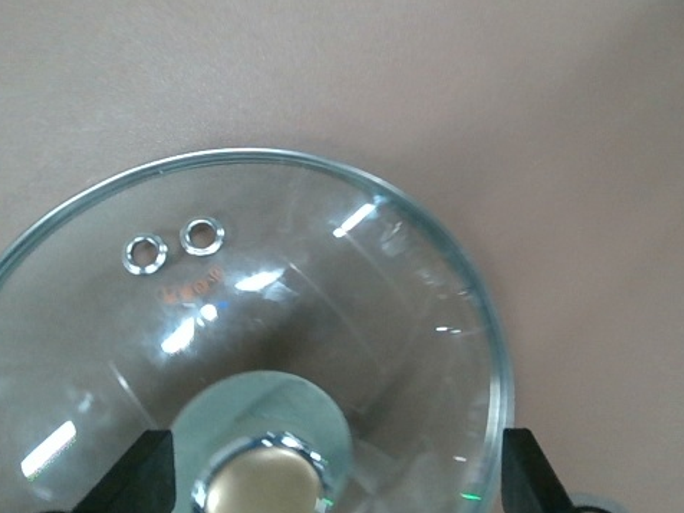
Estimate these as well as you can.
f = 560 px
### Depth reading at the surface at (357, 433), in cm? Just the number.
25.8

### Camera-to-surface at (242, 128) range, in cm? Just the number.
23.0

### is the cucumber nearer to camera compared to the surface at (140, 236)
not visible

